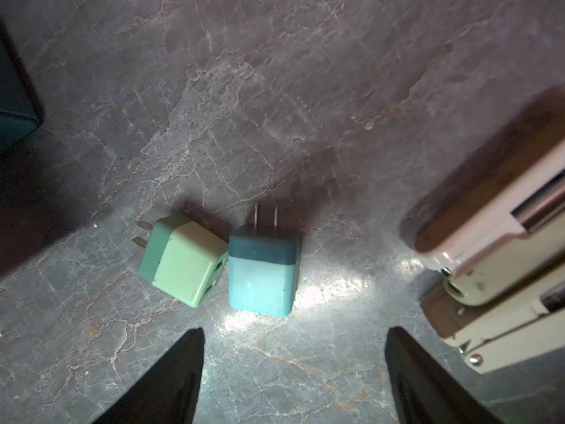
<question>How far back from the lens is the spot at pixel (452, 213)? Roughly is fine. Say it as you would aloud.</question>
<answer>one hundred twenty-eight millimetres</answer>
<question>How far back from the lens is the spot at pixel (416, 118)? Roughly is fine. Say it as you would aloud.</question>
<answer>one hundred thirty-five millimetres</answer>
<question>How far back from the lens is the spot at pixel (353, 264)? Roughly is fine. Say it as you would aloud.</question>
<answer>one hundred fifty-five millimetres</answer>
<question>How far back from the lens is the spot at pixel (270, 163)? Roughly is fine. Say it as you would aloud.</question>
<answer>one hundred fifty-seven millimetres</answer>
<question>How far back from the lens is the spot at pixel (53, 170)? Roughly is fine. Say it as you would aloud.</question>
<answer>one hundred ninety-four millimetres</answer>
